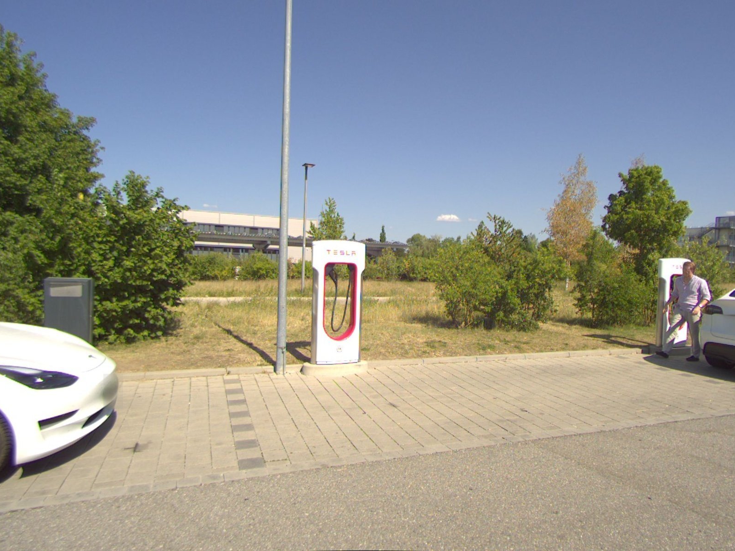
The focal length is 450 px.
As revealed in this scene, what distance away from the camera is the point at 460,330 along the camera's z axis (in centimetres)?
945

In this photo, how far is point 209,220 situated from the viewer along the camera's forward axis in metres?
66.0

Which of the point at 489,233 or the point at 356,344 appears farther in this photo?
the point at 489,233

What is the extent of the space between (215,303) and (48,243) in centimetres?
605

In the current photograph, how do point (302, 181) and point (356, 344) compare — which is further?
point (302, 181)

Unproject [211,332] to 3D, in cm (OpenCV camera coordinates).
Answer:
(-292, 103, 841)

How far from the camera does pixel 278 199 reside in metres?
6.15

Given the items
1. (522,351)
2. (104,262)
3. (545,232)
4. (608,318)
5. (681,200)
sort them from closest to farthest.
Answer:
(104,262)
(522,351)
(608,318)
(681,200)
(545,232)

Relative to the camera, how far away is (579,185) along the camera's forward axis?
31.7 meters

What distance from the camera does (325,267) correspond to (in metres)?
6.38

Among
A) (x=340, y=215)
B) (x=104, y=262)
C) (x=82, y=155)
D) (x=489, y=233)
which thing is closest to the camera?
(x=104, y=262)

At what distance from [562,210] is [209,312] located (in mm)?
25530

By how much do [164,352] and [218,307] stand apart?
19.3ft

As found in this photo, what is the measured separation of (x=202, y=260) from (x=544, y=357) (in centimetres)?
2284

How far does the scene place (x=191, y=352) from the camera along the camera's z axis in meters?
6.62

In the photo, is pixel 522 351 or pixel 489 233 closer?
pixel 522 351

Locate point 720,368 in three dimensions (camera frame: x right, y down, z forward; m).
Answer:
(5.83, 1.48, 7.45)

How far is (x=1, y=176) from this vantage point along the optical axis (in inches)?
337

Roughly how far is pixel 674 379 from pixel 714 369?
1342 millimetres

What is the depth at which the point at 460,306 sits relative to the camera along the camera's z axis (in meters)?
10.1

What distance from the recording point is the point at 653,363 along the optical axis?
7659mm

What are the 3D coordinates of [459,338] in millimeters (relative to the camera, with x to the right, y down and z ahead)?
(1722, 1130, 8474)

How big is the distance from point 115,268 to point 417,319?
20.8ft
